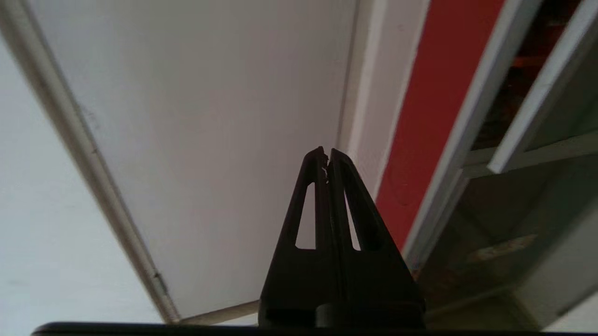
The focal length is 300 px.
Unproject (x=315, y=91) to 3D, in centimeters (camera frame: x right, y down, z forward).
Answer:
(3.2, -16.8, 63.8)

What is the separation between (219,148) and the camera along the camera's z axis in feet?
2.148

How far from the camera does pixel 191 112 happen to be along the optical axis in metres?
0.590

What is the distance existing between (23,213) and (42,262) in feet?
0.485

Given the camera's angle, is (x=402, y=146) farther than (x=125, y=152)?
Yes

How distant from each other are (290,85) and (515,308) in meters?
1.322

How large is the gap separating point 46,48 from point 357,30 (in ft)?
1.712

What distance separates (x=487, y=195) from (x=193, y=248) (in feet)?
2.416

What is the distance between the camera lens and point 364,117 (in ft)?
2.277

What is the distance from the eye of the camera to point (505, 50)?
437 millimetres

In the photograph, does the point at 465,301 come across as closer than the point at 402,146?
No

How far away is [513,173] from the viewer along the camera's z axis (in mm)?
643

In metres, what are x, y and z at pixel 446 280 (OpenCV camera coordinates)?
(0.430, 0.322, 0.886)

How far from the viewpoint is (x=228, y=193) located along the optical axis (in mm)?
740

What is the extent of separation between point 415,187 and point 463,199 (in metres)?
0.100

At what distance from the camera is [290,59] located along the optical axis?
1.909ft

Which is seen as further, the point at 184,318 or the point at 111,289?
the point at 184,318

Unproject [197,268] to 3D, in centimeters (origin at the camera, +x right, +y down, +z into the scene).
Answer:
(-29.7, 28.1, 87.5)

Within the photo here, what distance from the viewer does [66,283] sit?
28.40 inches

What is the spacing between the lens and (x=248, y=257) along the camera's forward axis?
0.911 metres

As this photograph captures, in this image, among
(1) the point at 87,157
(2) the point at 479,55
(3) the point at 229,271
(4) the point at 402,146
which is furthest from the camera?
(3) the point at 229,271

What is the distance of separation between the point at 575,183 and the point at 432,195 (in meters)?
0.428

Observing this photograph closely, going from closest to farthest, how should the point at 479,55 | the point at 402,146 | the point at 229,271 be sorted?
the point at 479,55 < the point at 402,146 < the point at 229,271
